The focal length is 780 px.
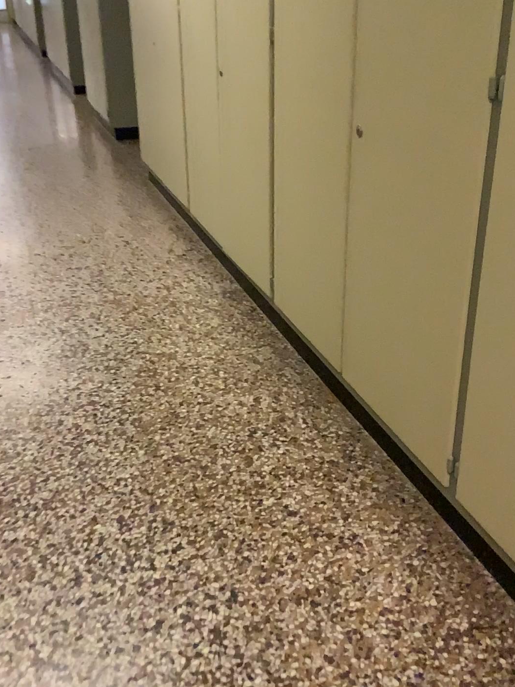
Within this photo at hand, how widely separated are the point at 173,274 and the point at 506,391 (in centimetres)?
232

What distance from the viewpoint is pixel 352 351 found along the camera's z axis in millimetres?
2457

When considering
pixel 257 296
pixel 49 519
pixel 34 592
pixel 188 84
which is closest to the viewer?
pixel 34 592

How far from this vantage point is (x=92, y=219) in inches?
176

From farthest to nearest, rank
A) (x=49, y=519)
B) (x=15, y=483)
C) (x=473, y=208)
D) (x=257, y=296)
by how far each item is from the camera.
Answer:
(x=257, y=296) → (x=15, y=483) → (x=49, y=519) → (x=473, y=208)

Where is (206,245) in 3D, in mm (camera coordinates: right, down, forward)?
(-271, -519, 4069)

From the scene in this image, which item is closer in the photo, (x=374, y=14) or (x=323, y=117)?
(x=374, y=14)

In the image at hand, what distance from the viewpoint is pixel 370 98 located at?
2055 mm

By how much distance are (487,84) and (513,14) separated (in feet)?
0.47

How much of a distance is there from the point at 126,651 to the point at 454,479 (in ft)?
2.93

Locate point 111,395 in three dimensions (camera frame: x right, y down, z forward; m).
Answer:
(-0.52, 0.18, 2.77)

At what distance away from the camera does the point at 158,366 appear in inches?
116

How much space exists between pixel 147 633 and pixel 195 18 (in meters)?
2.72

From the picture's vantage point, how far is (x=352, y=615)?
1.85 m

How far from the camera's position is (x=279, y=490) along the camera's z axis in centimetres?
227

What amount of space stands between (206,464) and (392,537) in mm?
616

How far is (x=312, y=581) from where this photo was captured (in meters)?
1.94

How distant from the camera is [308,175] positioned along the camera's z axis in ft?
8.37

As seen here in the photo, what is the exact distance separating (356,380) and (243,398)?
1.49ft

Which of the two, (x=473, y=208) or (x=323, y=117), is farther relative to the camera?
(x=323, y=117)

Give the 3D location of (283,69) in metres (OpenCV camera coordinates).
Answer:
(0.09, -0.93, 2.59)

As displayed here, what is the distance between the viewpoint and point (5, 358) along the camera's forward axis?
119 inches

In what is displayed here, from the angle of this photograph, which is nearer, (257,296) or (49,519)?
(49,519)
